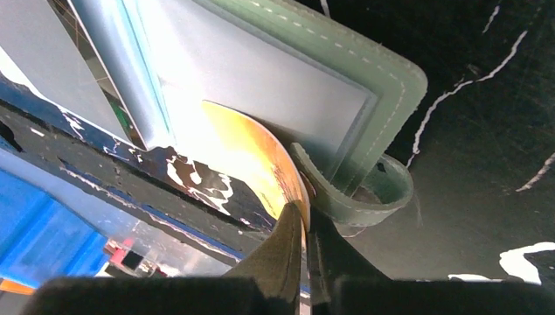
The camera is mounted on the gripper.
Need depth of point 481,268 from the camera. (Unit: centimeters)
13.6 cm
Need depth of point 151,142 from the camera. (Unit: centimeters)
14.8 cm
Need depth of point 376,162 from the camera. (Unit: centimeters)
9.8 cm
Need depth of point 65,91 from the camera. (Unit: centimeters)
14.4 cm
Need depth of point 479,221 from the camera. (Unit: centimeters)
11.1 cm
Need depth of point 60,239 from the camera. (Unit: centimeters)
59.5 cm
